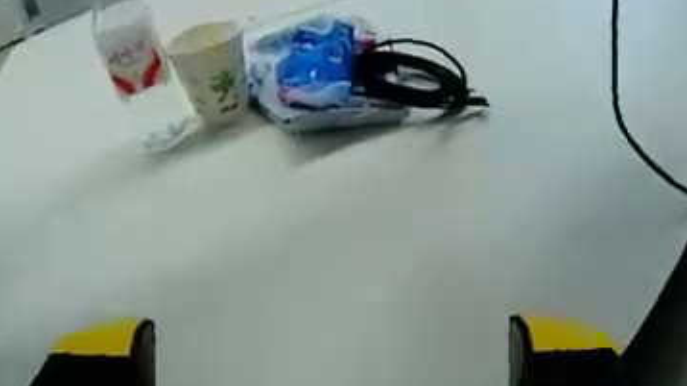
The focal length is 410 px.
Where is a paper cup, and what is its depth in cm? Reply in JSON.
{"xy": [212, 72], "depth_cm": 32.9}
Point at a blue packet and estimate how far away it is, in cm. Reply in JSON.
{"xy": [311, 66], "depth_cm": 38.8}
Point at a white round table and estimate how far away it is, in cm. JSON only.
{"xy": [340, 246], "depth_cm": 24.5}
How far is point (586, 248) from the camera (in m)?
0.212
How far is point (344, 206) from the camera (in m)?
0.271
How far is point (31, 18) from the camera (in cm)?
193.0
